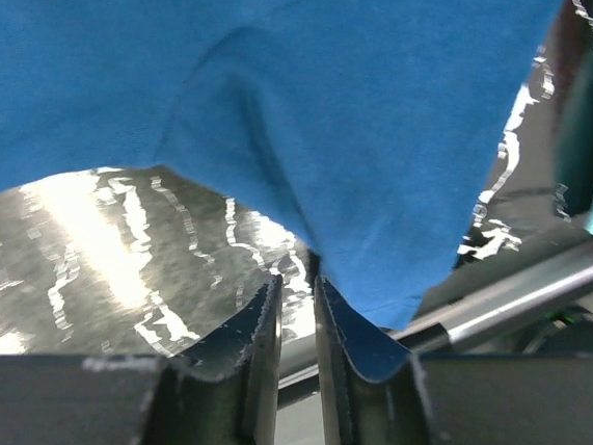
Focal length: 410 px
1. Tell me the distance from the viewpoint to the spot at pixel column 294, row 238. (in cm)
I'd say 19.8 centimetres.
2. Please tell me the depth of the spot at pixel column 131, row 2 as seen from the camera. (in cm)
Depth: 14.0 centimetres.
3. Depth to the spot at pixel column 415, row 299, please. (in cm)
23.8 centimetres or so.
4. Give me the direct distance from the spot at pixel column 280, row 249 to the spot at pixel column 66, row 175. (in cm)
That's roughly 9.6 centimetres.
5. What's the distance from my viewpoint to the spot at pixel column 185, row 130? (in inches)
The depth is 6.3 inches.
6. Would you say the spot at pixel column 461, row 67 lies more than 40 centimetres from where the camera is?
no
